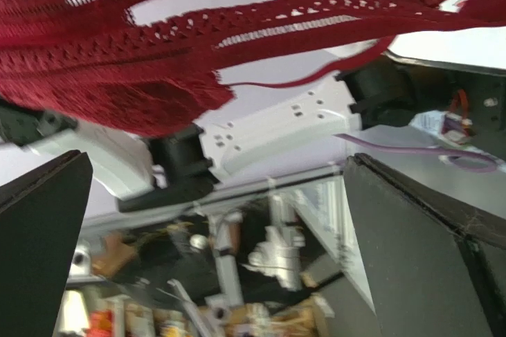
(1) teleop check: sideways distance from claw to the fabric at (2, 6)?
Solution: 7.1 cm left
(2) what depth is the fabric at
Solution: 14.9 cm
